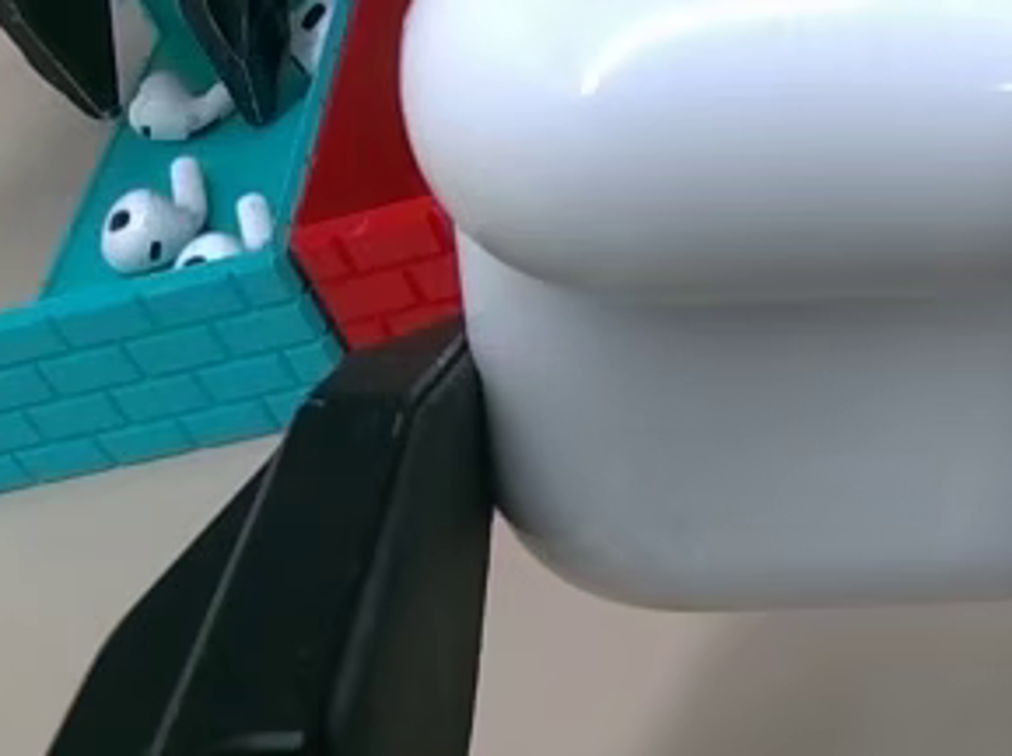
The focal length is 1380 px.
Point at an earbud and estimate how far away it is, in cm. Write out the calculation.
Pixel: (145, 229)
Edge pixels: (103, 257), (205, 189)
Size in the image = √((205 - 103)² + (257 - 189)²) = 123 px
Real size ≈ 2.2 cm
Depth = focal length · real size / size in the image = 1380 · 2.2 / 123 = 24.7 cm
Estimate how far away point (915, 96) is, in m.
0.070
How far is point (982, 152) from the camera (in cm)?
7.0
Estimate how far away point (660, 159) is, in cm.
7.0
